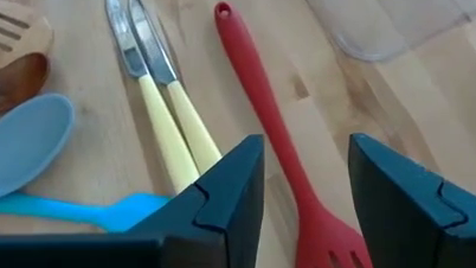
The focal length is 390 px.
**Question:** Would the centre of the photo get closer to the blue spoon @ (79, 210) if the blue spoon @ (79, 210) were nudged slightly rightward?
**Answer:** Yes.

**Question:** Working left-to-right across the frame, which of the red spatula @ (274, 132) and the grey spoon @ (13, 145) gets handled last, the grey spoon @ (13, 145) or the red spatula @ (274, 132)?
**Answer:** The red spatula.

**Question:** With pixel x growing to the right, is the gripper's x-coordinate smaller or larger than the grey spoon @ (13, 145)'s in the camera image?
**Answer:** Larger.

**Question:** In a Cartesian frame with y pointing up over the image, would subtracting the y of the red spatula @ (274, 132) from the y of the blue spoon @ (79, 210) give a positive or negative number?
**Answer:** Negative.

**Question:** If this photo were printed and then turned round through a half circle, which side would the blue spoon @ (79, 210) be on, left or right?
**Answer:** Right.

